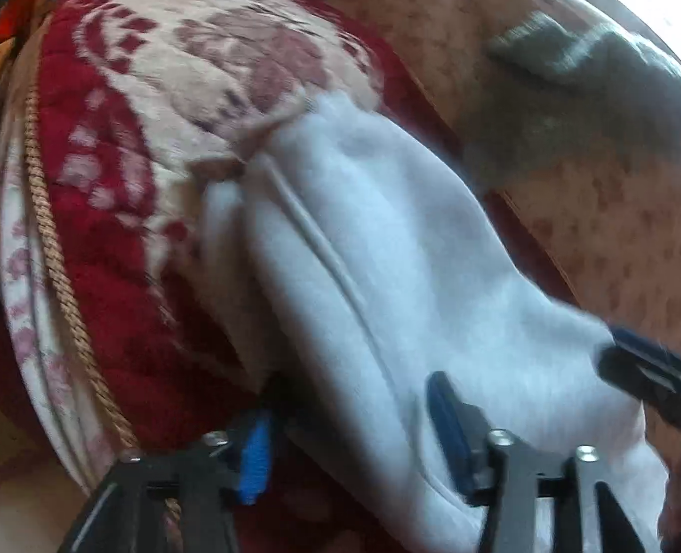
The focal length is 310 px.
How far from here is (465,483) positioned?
2.54 inches

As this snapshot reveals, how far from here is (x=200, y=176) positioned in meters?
0.193

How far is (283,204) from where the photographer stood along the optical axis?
0.109 m

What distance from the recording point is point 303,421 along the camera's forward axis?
108mm

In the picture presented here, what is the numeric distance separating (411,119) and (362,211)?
14.30 inches

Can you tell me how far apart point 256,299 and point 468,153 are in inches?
15.38

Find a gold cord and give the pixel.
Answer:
[61,280]

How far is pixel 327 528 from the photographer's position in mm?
99

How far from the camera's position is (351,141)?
141mm

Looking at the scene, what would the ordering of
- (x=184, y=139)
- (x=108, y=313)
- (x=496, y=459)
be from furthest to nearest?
(x=184, y=139) > (x=108, y=313) > (x=496, y=459)

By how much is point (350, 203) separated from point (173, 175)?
15.6 cm

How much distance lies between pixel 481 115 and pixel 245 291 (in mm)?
433

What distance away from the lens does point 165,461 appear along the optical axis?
64 mm

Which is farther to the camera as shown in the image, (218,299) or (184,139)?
(184,139)

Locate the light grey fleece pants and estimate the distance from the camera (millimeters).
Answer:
(386, 280), 117 millimeters

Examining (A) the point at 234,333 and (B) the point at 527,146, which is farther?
(B) the point at 527,146

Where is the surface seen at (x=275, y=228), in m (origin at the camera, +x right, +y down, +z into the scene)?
(-0.023, -0.017, 0.106)

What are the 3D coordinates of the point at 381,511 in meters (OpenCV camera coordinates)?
(0.014, 0.089, 0.090)

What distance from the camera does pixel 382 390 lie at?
9.7 cm
